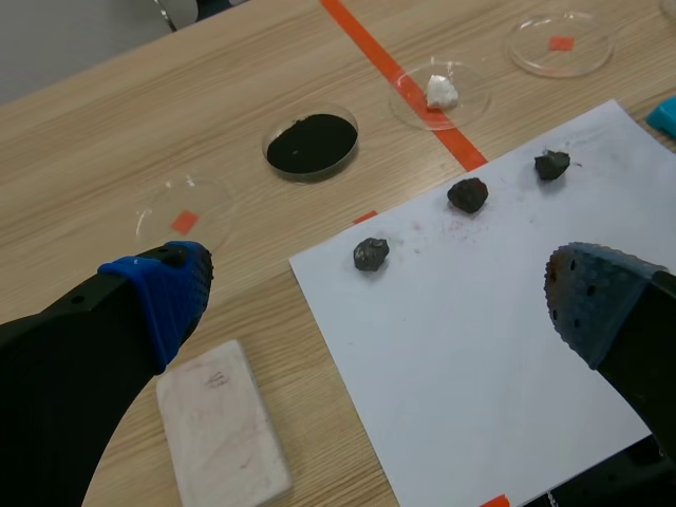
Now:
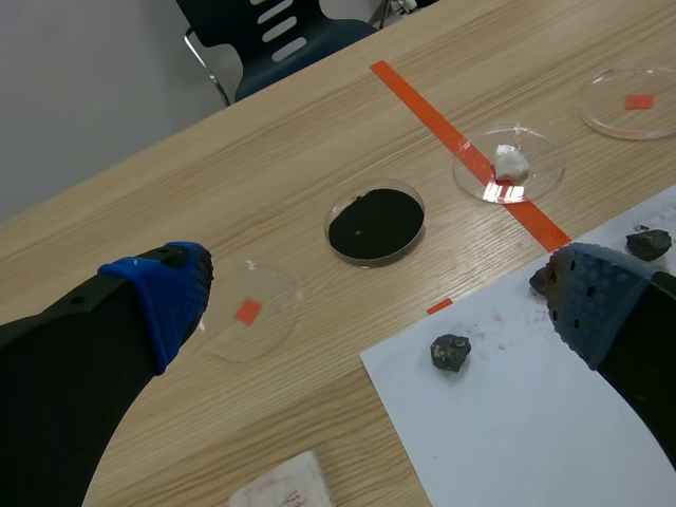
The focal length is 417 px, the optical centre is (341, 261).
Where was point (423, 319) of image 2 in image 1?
[349, 228]
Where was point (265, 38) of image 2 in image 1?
out of view
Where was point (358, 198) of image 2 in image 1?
[298, 121]
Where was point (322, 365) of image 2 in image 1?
[253, 269]
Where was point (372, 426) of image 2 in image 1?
[295, 319]
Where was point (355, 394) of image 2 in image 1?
[282, 293]
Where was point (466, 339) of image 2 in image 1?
[384, 241]
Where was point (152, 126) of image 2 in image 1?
[98, 62]
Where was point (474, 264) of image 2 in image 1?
[400, 181]
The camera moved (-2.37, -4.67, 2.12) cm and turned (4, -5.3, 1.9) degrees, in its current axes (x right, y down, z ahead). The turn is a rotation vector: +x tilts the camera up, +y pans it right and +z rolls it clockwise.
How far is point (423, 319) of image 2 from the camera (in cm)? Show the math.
In image 1: (349, 228)
Lens distortion: small
Without the rotation = (349, 228) rotated by (-4, 5.3, -1.9) degrees = (387, 256)
Parallax in y = 256 - 319 = -63 px
Pixels from centre = 256 - 261 = -5 px
Depth = (focal length * move down - pixels from centre * move ahead) / parallax = (417 * (-4.67) - (-5) * 2.12) / (-63) = (-1947.39 - (-10.6)) / (-63) = -1936.79 / (-63) = 30.7 cm
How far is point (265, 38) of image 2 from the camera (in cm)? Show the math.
In image 1: out of view, so can't triangulate
Depth ~ 109.9 cm
